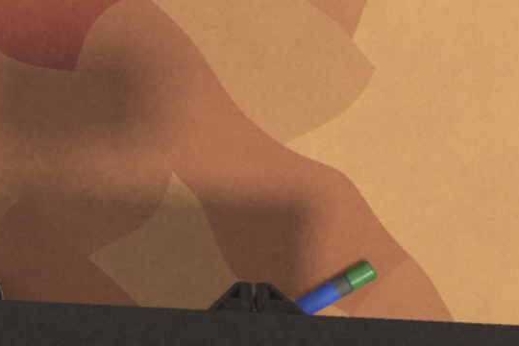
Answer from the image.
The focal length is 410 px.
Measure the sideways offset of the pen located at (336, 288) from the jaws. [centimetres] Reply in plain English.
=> The side-to-side move that centers the gripper on the pen located at (336, 288) is 4.2 cm to the right.
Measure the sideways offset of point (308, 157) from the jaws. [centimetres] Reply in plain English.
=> The side-to-side move that centers the gripper on point (308, 157) is 2.8 cm to the right.
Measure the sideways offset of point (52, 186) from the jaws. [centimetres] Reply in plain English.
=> The side-to-side move that centers the gripper on point (52, 186) is 8.9 cm to the left.
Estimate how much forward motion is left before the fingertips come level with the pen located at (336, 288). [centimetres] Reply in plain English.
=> Measured along the approach axis, the fingertips are short of the pen located at (336, 288) by 5.6 cm.
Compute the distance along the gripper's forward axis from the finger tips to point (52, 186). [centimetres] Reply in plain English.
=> The forward distance from the fingertips along the gripper's pointing direction to point (52, 186) is 6.7 cm.
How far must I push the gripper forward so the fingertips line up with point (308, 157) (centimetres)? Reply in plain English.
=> The approach-axis offset between the TCP and point (308, 157) is 6.6 cm.
